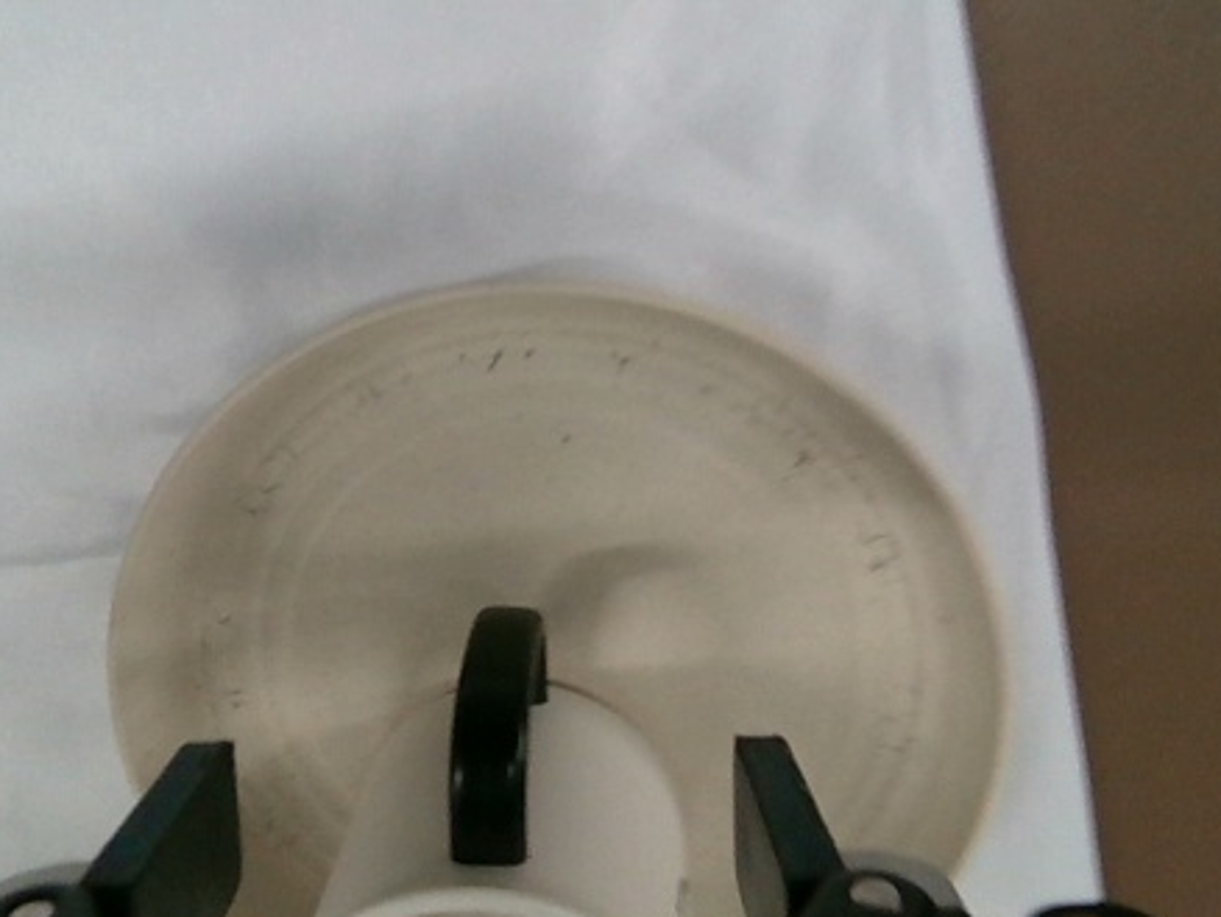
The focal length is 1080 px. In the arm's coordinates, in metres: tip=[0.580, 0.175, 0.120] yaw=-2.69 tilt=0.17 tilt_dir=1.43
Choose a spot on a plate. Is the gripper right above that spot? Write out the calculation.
Plate: pixel (578, 438)
Spot straight below the gripper: (551, 505)
Offset right in the picture ≈ 0.007 m
Offset up in the picture ≈ 0.018 m
Picture right, in the arm's axes = (cos(yaw), sin(yaw)) = (cos(-2.69), sin(-2.69)) = (-0.900, -0.436)
Picture up, in the arm's axes = (-sin(yaw), cos(yaw)) = (0.436, -0.900)
Move = offset right · picture right + offset up · picture up = 0.007 · (-0.900, -0.436) + 0.018 · (0.436, -0.900) = (0.002, -0.019) m
New position = tip + move = (0.580, 0.175) + (0.002, -0.019) = (0.582, 0.156) m
Distance to move = √(0.002² + (-0.019)²) = 0.019 m
Lined up (within 0.02 m)? 0.019 < 0.02, so yes
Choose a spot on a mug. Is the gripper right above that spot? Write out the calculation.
Mug: pixel (606, 823)
Spot straight below the gripper: (551, 505)
Offset right in the picture ≈ 0.016 m
Offset up in the picture ≈ -0.060 m
Picture right, in the arm's axes = (cos(yaw), sin(yaw)) = (cos(-2.69), sin(-2.69)) = (-0.900, -0.436)
Picture up, in the arm's axes = (-sin(yaw), cos(yaw)) = (0.436, -0.900)
Move = offset right · picture right + offset up · picture up = 0.016 · (-0.900, -0.436) + (-0.060) · (0.436, -0.900) = (-0.041, 0.047) m
New position = tip + move = (0.580, 0.175) + (-0.041, 0.047) = (0.539, 0.222) m
Distance to move = √((-0.041)² + 0.047²) = 0.062 m
Lined up (within 0.02 m)? 0.062 ≥ 0.02, so no
